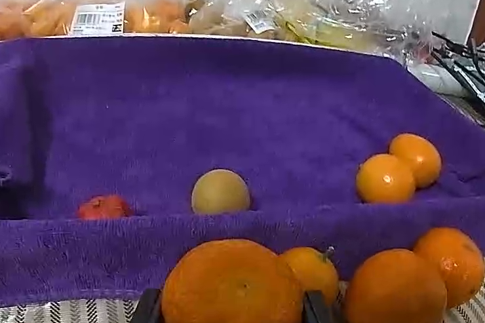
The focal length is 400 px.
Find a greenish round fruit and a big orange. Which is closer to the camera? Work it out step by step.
Greenish round fruit: at (219, 192), depth ≈ 18.3 cm
Big orange: at (232, 308), depth ≈ 9.9 cm
Depths: 9.9 < 18.3
Closer to the camera: big orange
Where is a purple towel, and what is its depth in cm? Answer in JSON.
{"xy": [206, 111], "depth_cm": 28.0}
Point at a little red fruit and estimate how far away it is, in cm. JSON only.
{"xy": [103, 207], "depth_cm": 16.5}
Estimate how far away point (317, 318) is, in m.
0.100
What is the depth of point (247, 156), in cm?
24.5
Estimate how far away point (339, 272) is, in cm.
17.7
